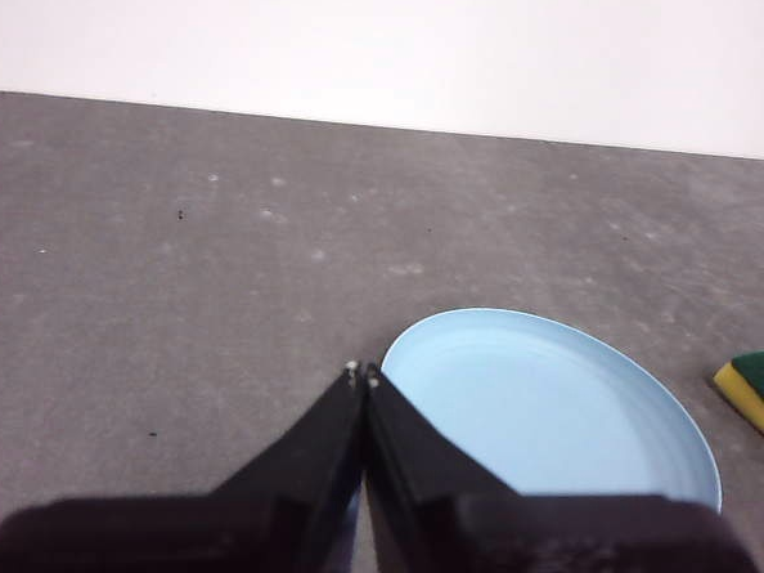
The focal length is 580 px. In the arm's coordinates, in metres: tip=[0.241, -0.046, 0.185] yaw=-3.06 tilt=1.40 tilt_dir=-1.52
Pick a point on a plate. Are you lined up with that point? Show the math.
Plate: pixel (558, 407)
Going straight down, the gripper lands: below the image
Error right in the image ≈ 0.156 m
Error up in the image ≈ 0.192 m
Image right, in the arm's axes = (cos(yaw), sin(yaw)) = (cos(-3.06), sin(-3.06)) = (-0.997, -0.082)
Image up, in the arm's axes = (-sin(yaw), cos(yaw)) = (0.082, -0.997)
Move = error right * image right + error up * image up = 0.156 * (-0.997, -0.082) + 0.192 * (0.082, -0.997) = (-0.140, -0.204) m
New position = tip + move = (0.241, -0.046) + (-0.140, -0.204) = (0.101, -0.250) m
Length of the move = sqrt((-0.140)^2 + (-0.204)^2) = 0.247 m
Lined up (within 0.02 m)? 0.247 >= 0.02, so no
